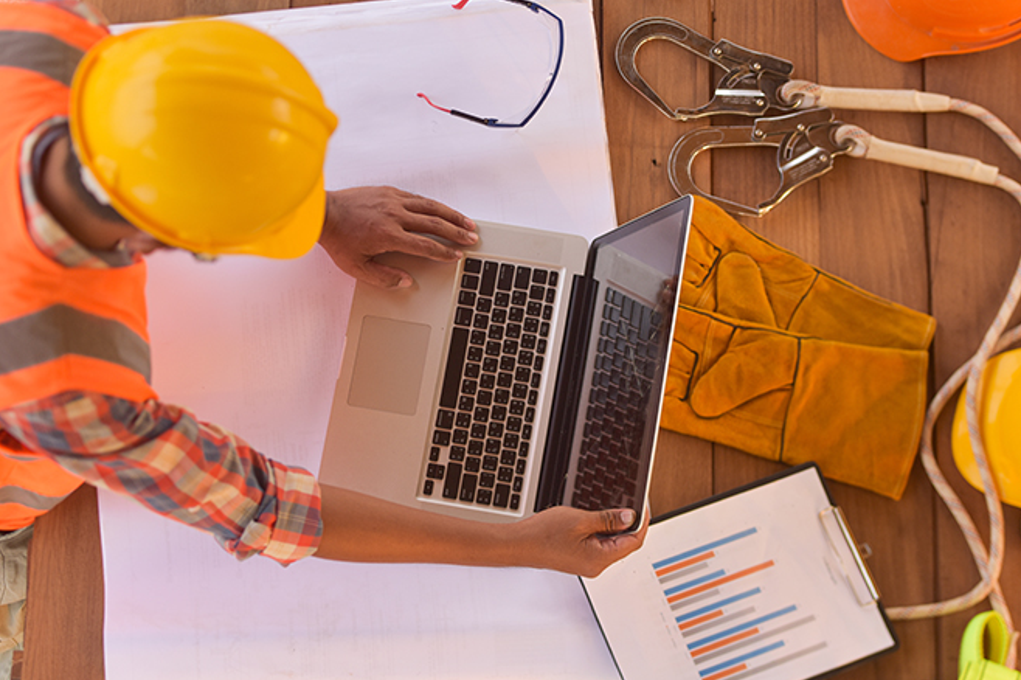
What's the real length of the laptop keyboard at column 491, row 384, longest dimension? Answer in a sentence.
The actual length of the laptop keyboard at column 491, row 384 is close to 0.28 metres.
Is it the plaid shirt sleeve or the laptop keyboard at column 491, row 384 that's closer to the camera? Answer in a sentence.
Of the plaid shirt sleeve and the laptop keyboard at column 491, row 384, the shallower in depth is the plaid shirt sleeve.
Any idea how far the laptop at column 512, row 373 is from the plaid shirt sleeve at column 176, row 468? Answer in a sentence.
The segment joining the laptop at column 512, row 373 and the plaid shirt sleeve at column 176, row 468 has a length of 0.41 metres.
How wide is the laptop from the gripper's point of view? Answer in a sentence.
Measured across, the laptop comes to 0.31 metres.
